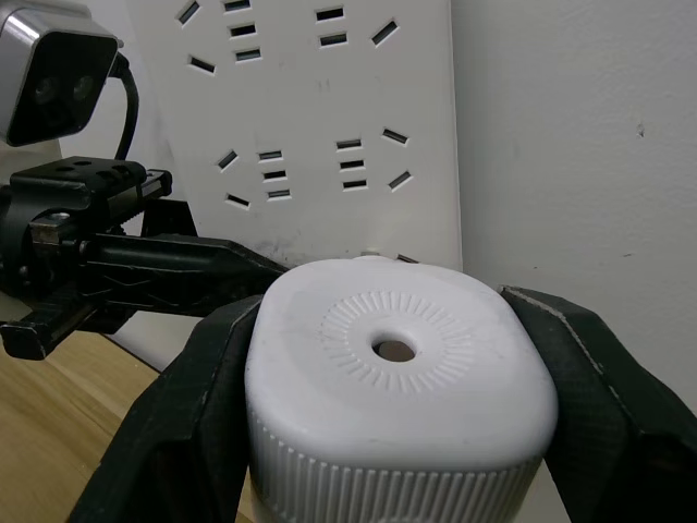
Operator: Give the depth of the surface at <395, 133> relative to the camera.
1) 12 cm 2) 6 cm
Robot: 1
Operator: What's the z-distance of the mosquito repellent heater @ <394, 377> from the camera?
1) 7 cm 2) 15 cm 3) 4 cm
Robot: 1
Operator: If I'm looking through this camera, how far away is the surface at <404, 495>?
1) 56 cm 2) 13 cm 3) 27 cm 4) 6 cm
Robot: 4
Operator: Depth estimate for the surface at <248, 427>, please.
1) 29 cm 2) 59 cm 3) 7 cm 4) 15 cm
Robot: 3
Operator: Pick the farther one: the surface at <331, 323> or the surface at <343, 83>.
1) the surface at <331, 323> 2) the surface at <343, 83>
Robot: 2
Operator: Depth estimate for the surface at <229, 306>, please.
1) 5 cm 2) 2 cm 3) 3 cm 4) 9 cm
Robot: 4
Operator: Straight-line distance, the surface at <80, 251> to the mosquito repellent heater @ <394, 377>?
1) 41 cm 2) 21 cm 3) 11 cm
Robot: 3
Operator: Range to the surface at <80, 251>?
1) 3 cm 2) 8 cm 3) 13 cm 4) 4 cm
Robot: 3
